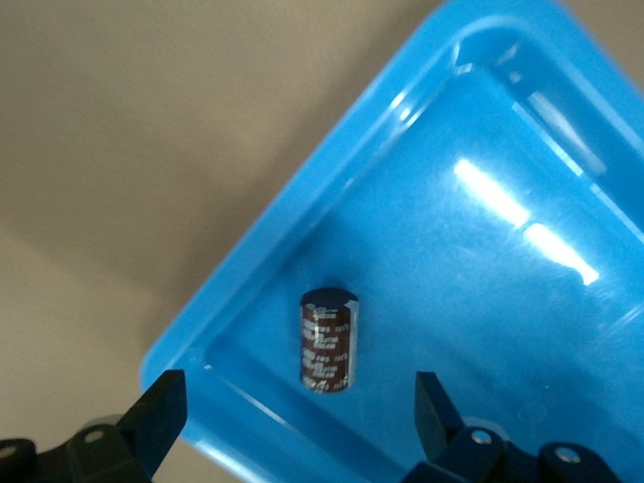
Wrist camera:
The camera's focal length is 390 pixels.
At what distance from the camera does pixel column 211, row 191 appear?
19.8 cm.
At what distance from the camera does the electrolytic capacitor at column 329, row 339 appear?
18.5 cm.
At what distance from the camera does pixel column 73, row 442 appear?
10.3 cm.
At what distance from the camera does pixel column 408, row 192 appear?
18.9 cm.
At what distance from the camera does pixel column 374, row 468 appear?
24.2 cm.
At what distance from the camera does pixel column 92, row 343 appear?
23.0 cm.
